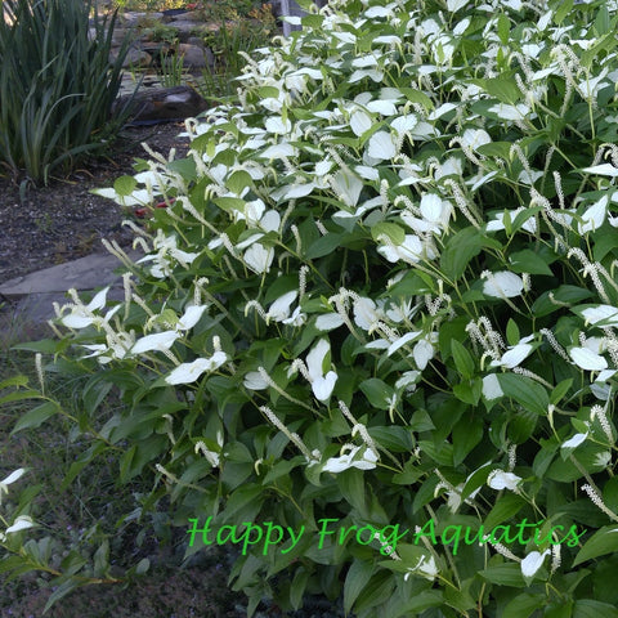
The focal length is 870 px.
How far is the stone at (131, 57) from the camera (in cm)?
839.5
